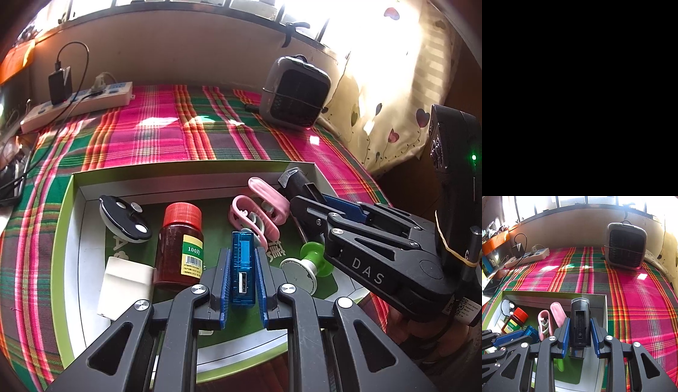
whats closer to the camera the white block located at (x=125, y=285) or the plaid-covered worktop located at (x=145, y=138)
The white block.

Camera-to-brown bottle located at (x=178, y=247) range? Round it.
~4 inches.

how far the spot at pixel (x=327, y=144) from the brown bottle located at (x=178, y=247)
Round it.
~14 inches.

